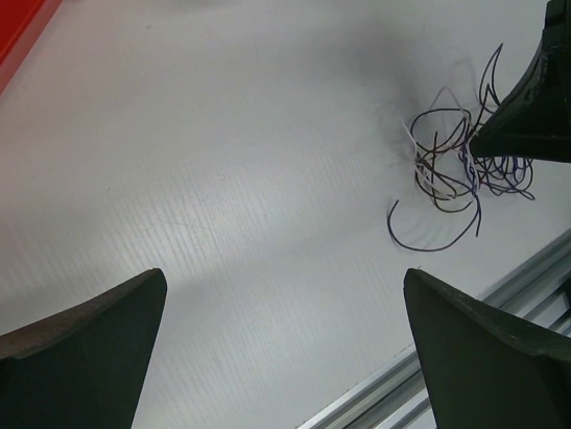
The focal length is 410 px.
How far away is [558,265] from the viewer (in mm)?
460

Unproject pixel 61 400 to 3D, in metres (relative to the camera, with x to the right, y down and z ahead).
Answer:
(-0.046, 0.038, 0.080)

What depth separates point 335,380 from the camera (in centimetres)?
31.7

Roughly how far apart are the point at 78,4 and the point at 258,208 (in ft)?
0.574

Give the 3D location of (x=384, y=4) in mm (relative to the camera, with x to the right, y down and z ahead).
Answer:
(88, -189, 375)

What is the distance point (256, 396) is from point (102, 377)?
8.29 inches

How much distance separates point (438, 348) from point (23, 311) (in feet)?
0.749

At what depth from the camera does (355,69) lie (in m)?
0.353

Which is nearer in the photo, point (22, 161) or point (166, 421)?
point (22, 161)

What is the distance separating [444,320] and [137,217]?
0.209 m

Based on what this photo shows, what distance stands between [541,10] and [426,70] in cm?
21.6

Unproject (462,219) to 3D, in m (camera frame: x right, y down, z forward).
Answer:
(0.169, 0.005, 0.394)

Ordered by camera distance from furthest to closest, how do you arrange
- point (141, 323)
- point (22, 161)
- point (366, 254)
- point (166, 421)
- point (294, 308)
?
point (366, 254) → point (294, 308) → point (166, 421) → point (22, 161) → point (141, 323)

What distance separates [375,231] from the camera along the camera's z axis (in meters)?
0.346

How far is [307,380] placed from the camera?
0.306m

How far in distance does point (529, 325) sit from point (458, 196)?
0.327 meters

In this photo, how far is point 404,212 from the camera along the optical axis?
36.2cm

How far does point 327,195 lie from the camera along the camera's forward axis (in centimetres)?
32.8

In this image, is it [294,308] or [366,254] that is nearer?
[294,308]

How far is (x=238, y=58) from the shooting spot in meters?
0.306

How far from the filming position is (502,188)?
1.390ft

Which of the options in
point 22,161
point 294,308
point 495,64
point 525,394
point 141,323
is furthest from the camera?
point 495,64
